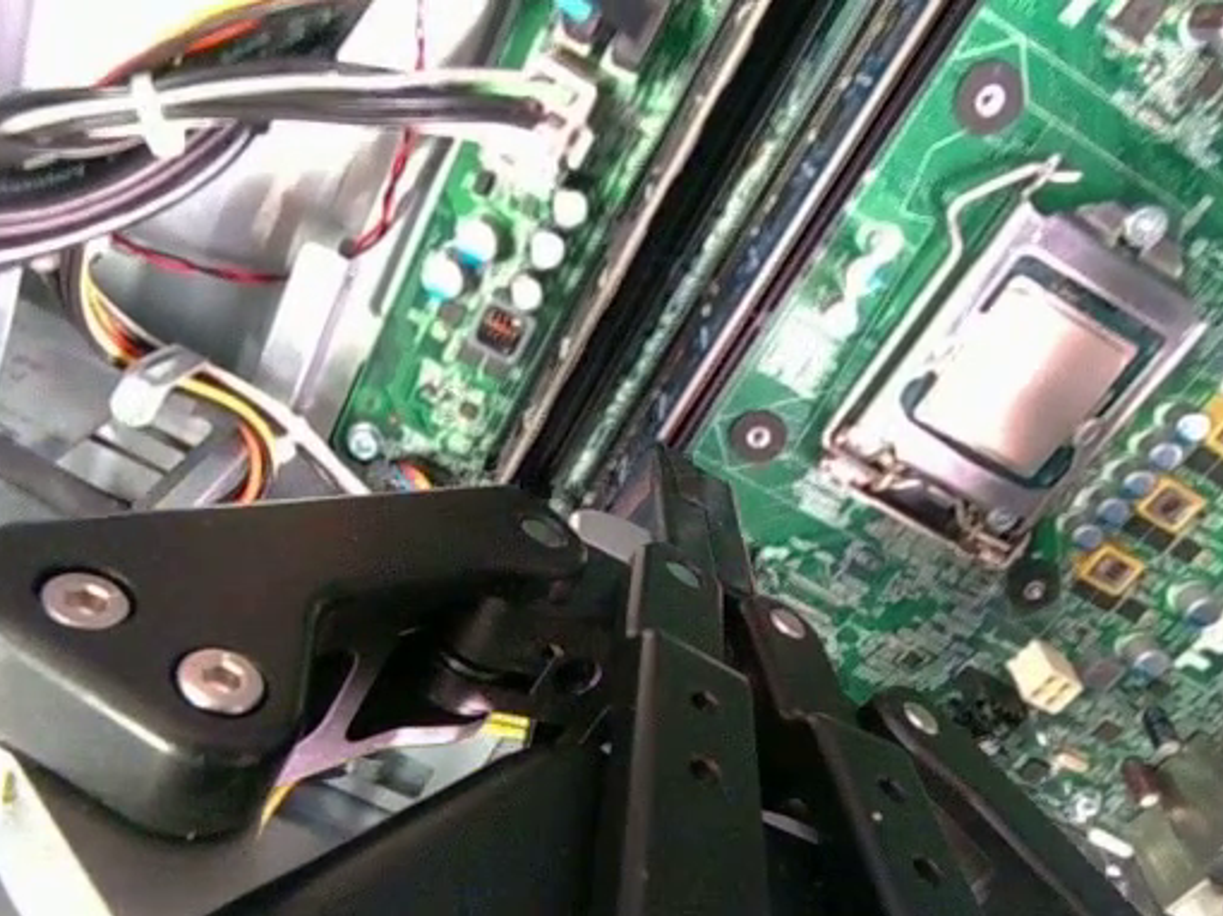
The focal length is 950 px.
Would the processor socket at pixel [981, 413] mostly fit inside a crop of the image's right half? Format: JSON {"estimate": "yes"}
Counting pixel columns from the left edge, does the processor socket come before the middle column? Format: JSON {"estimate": "no"}
